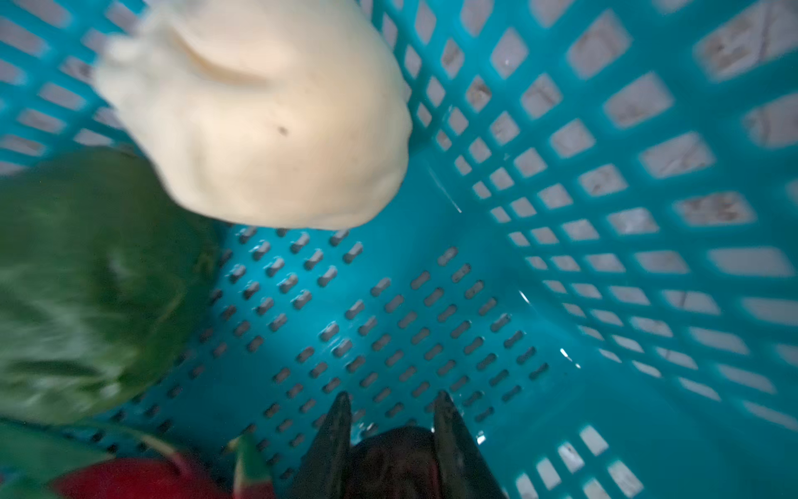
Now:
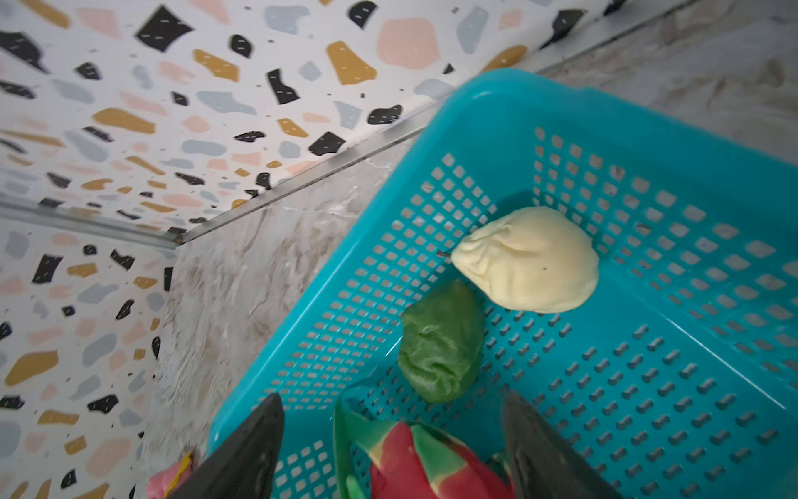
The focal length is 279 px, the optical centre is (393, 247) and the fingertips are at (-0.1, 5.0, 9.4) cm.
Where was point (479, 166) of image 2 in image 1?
out of view
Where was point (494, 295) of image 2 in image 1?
[177, 195]
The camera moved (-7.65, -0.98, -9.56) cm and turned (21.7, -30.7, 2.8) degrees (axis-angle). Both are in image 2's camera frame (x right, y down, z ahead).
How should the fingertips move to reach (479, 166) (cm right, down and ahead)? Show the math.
In image 1: out of view, so can't triangulate
Depth by eye ≈ 19.7 cm
Right of the camera ≈ 6.1 cm
Down from the camera ≈ -5.3 cm
Offset = (right, down, depth) - fingertips = (6.1, -5.3, 19.7) - (-0.1, 5.0, 9.4) = (6.2, -10.3, 10.3) cm
If I closed now, would that point be between the fingertips? no
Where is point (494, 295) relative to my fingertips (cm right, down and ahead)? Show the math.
In image 1: (177, 195)
Lens distortion: small
Without the rotation = (177, 195) rotated by (-21.7, 30.7, -2.8) degrees = (359, 309)
Disparity in x = 359 - 494 = -135 px
Pixels from centre = 359 - 393 = -34 px
Depth = (focal length · move right - pixels from centre · move ahead) / disparity = (279 · (-7.65) - (-34) · (-9.56)) / (-135) = (-2134.35 - 325.04) / (-135) = -2459.39 / (-135) = 18.2 cm
Right of the camera ≈ 6.6 cm
Down from the camera ≈ 2.9 cm
Offset = (right, down, depth) - fingertips = (6.6, 2.9, 18.2) - (-0.1, 5.0, 9.4) = (6.7, -2.1, 8.8) cm
If I closed now, would that point be between the fingertips? no
